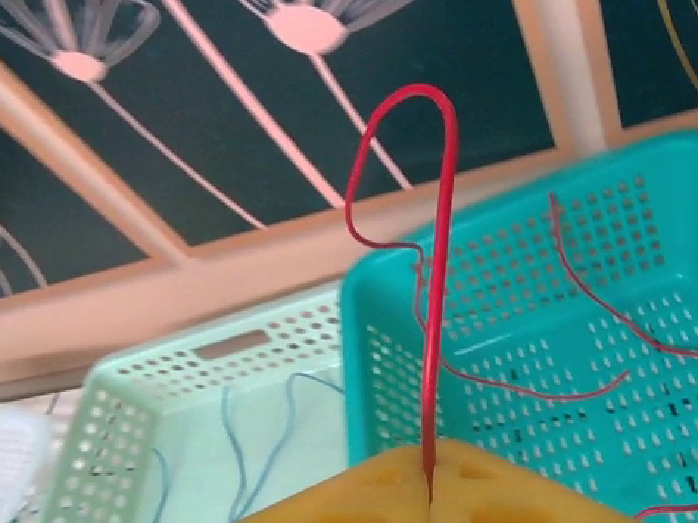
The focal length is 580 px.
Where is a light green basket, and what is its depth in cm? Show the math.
Location: (150, 397)
Endpoints: (88, 381), (235, 494)
Size in pixels = sqrt((235 - 88)^2 + (494 - 381)^2) = 185 px
Actual size: about 15.6 cm
Distance from the camera = focal length * actual size / size in pixels = 580 * 15.6 / 185 = 48.9 cm
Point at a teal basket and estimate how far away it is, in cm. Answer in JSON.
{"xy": [678, 233], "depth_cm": 39.3}
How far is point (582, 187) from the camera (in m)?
0.376
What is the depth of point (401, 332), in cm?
41.3
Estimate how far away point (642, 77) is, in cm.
34.6
